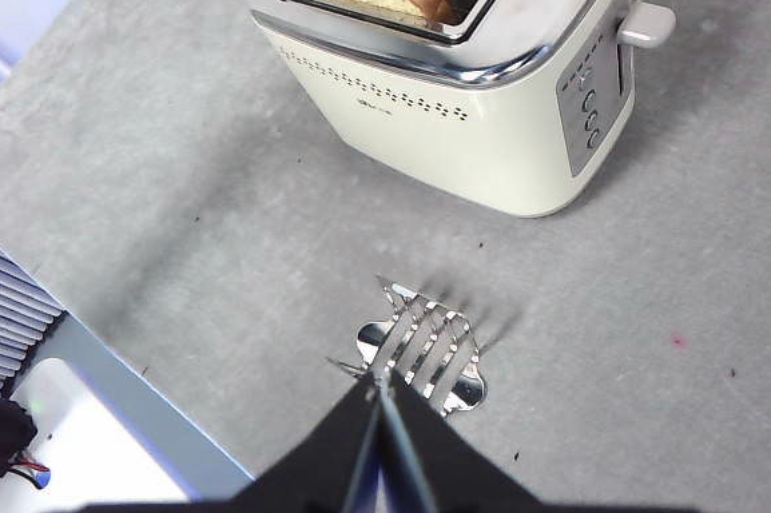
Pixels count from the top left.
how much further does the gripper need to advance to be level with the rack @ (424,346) 30.8 centimetres
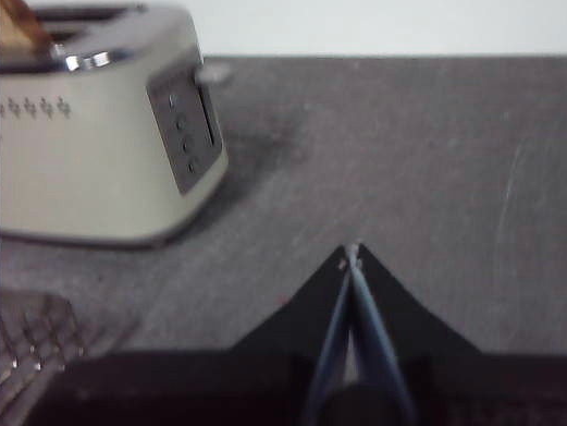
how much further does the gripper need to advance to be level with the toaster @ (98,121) 23.3 centimetres
